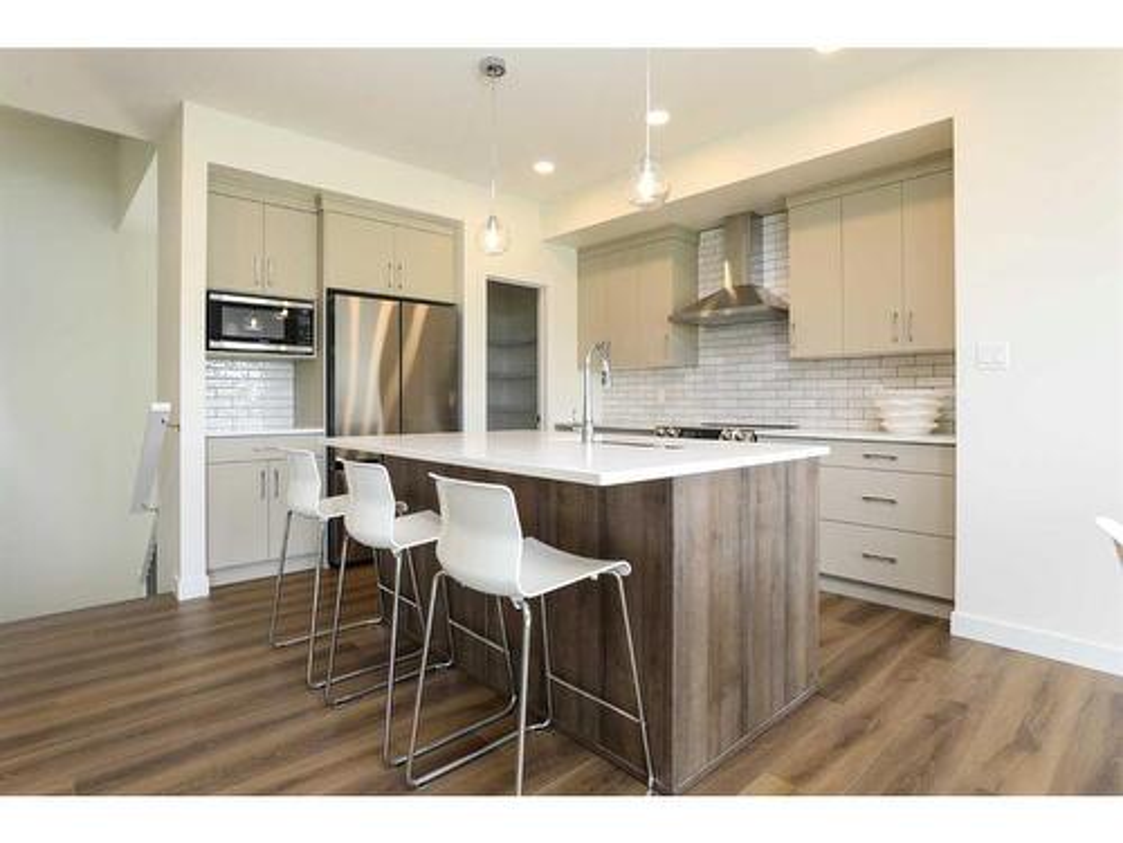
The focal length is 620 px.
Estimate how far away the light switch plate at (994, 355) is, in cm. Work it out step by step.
Edge pixels: (975, 355), (1010, 355)
True size ≈ 15.8 cm
Size in the image = 1010 − 975 = 35 px
Distance from the camera = focal length × true size ÷ size in the image = 620 × 15.8 ÷ 35 = 279.9 cm
